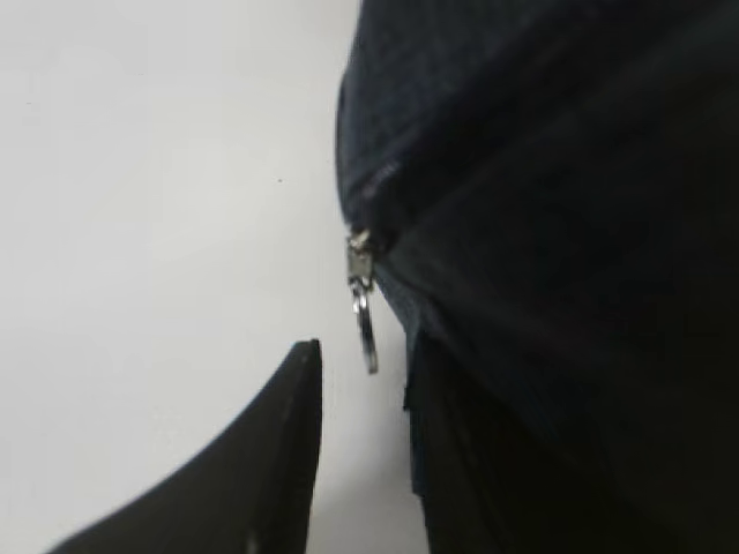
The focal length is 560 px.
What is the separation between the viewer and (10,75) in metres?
0.233

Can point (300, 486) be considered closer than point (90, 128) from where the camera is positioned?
Yes

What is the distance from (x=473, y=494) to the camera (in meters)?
0.070

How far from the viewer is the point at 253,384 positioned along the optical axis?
0.187 metres

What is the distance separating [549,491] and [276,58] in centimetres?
21.1

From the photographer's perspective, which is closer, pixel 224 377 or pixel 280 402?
pixel 280 402

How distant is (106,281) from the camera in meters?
0.201

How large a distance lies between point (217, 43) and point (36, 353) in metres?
0.140

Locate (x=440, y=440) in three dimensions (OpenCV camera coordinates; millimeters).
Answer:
(11, 30, 93)

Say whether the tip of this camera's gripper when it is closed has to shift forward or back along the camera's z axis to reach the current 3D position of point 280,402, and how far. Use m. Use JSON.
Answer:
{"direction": "back", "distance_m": 0.032}

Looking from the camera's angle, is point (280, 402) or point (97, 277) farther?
point (97, 277)

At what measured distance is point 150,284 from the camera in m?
0.201

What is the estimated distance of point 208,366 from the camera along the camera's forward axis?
190 mm

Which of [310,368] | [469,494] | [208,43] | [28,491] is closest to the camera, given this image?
[469,494]

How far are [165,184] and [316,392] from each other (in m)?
0.138

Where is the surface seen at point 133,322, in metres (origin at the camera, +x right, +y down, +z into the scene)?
(-0.082, 0.023, 0.195)

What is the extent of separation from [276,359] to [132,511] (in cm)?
12.8

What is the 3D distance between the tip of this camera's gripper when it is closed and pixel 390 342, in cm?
7.2

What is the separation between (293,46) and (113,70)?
7.4 centimetres

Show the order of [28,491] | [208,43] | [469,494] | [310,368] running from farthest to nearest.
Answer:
[208,43]
[28,491]
[310,368]
[469,494]

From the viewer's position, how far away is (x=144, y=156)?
8.64 inches

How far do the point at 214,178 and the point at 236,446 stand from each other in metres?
0.154

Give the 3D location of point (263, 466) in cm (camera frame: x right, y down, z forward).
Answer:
(-1.4, 2.7, 7.3)

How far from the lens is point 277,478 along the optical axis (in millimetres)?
70

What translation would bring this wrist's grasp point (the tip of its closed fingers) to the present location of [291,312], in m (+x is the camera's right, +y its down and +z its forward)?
(-0.027, -0.006, 0.076)

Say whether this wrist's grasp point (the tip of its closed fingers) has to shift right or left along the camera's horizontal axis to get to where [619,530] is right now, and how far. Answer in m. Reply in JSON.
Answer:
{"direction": "right", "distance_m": 0.027}

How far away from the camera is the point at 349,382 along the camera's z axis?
0.188 metres
